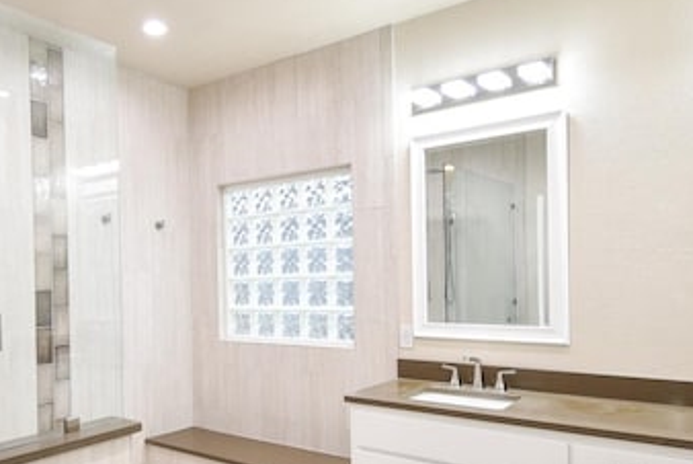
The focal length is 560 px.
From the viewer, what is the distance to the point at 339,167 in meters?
3.38

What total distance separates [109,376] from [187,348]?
196 centimetres

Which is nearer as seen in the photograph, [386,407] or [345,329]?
[386,407]

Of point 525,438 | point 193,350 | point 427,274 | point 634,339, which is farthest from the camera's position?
point 193,350

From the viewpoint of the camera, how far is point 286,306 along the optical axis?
354cm

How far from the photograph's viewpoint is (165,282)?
3.63 metres

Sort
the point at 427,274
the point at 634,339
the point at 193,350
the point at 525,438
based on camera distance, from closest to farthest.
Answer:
the point at 525,438 < the point at 634,339 < the point at 427,274 < the point at 193,350

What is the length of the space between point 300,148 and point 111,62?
61.4 inches

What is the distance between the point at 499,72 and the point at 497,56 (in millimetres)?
91

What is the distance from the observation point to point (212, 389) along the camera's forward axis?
3.68m

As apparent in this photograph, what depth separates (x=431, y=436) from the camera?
2.29 m

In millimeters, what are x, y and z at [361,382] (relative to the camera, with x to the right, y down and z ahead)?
(74, 858, 3141)

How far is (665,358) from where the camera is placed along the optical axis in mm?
2450

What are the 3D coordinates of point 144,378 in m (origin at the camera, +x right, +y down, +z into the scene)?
(-1.31, 0.95, 3.40)

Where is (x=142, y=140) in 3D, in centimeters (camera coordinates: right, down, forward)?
(-134, -59, 356)

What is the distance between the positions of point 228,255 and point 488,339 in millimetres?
1831

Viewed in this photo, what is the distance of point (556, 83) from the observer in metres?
2.77

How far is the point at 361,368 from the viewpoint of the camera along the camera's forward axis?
314 centimetres

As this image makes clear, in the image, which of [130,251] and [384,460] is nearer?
[384,460]

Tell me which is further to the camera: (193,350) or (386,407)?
(193,350)

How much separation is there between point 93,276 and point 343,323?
1.76m

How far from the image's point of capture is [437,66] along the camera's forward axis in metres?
3.06

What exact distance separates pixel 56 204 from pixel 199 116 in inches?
88.4
